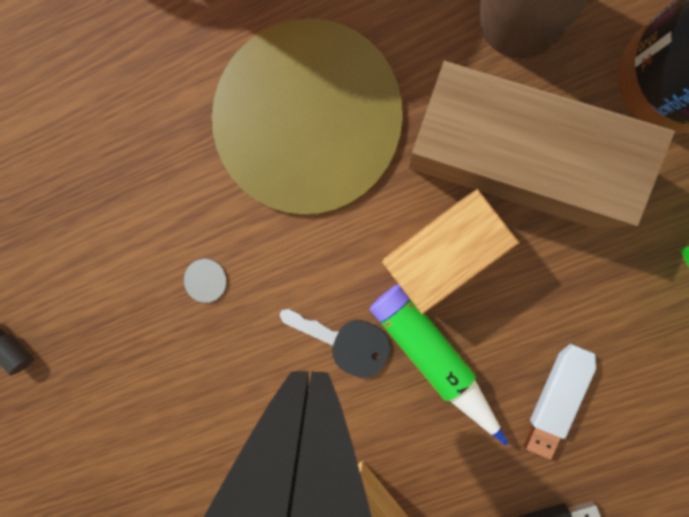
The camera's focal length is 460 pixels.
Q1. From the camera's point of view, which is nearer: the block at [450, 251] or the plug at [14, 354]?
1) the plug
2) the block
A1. 2

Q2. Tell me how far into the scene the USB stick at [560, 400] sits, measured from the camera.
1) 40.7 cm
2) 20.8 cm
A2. 2

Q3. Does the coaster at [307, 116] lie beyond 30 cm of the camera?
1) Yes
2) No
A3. 2

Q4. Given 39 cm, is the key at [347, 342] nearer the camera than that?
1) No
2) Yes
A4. 2

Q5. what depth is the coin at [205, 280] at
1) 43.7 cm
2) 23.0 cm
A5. 2

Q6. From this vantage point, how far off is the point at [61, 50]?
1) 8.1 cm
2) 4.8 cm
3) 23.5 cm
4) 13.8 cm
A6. 3

